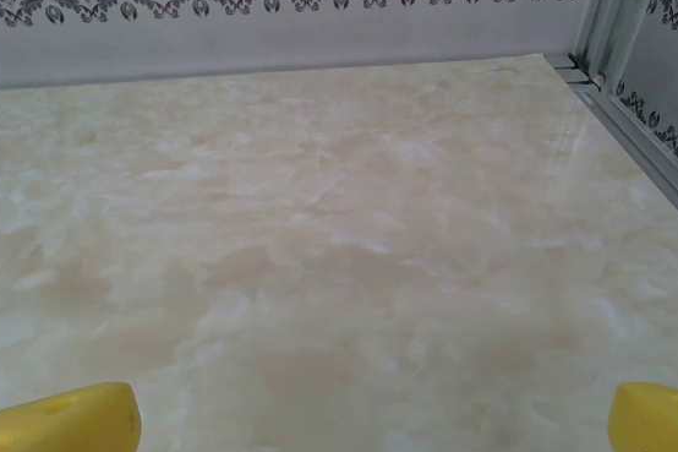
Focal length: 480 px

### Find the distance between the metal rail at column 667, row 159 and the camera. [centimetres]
approximately 43.6 cm

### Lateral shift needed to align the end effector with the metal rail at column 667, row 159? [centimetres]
right by 27.0 cm

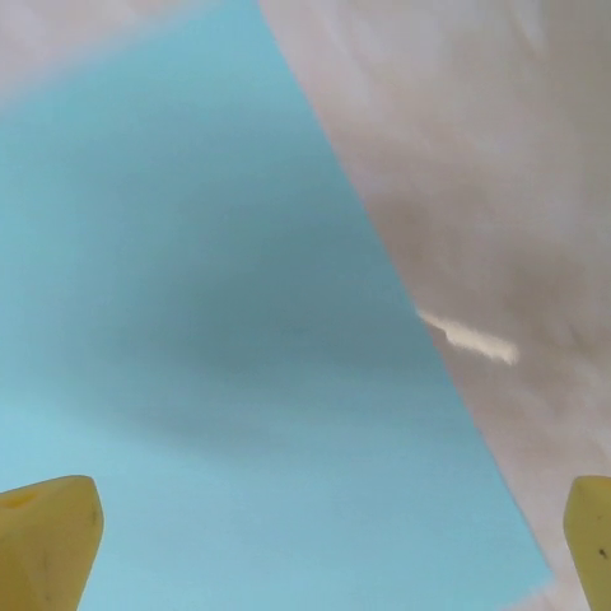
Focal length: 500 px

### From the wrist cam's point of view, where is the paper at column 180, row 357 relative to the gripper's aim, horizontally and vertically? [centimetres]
left by 4.0 cm, up by 0.4 cm

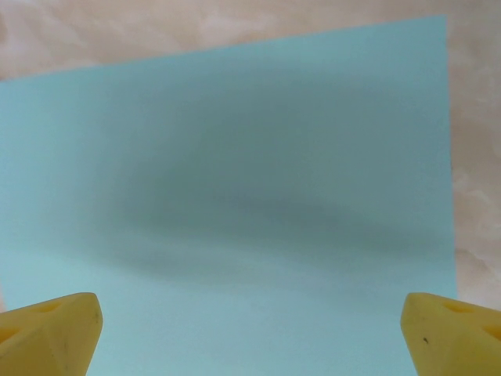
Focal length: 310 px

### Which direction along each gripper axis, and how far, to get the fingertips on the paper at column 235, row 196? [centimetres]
left by 0.7 cm, up by 1.7 cm, forward by 4.2 cm

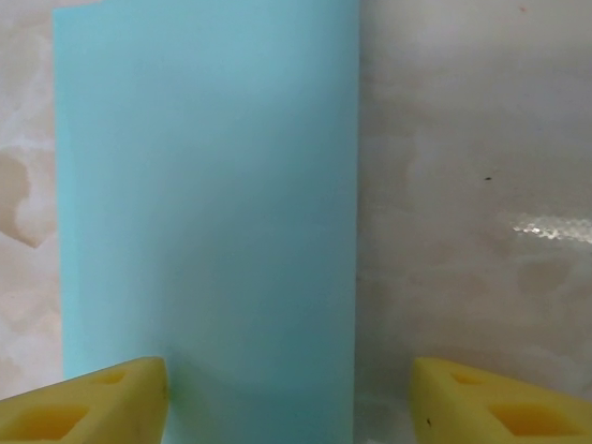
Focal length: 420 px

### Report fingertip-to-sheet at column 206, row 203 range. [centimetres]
approximately 4.4 cm

